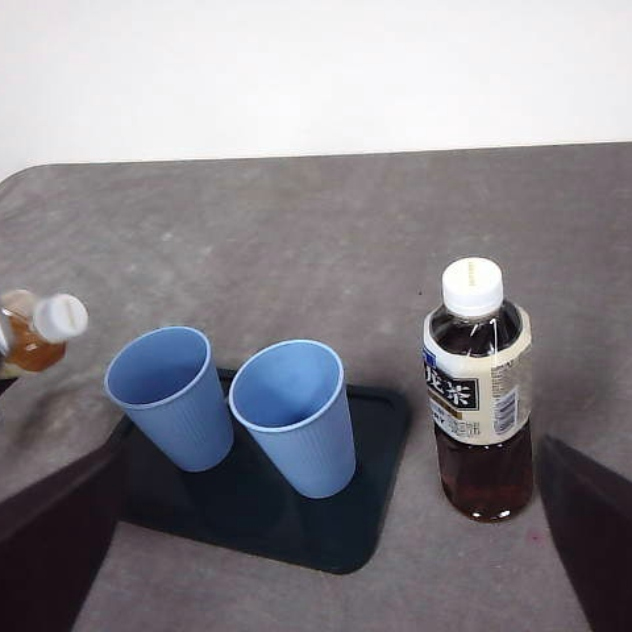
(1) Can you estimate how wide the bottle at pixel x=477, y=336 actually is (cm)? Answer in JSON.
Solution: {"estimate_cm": 5.7}
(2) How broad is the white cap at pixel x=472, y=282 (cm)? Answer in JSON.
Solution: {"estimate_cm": 3.0}
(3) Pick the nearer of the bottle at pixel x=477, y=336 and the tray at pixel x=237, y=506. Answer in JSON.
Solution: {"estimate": "bottle"}
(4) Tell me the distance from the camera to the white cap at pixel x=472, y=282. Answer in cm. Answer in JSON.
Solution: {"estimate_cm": 30.6}
